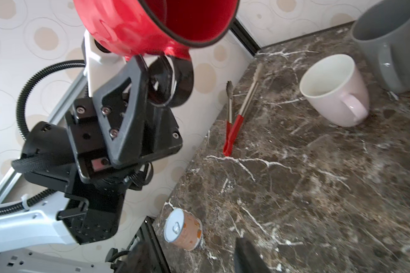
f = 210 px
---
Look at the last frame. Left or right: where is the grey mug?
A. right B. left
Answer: A
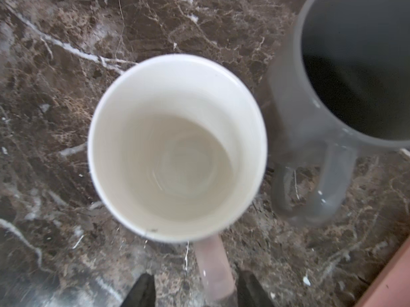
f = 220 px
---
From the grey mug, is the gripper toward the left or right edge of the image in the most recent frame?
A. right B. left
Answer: B
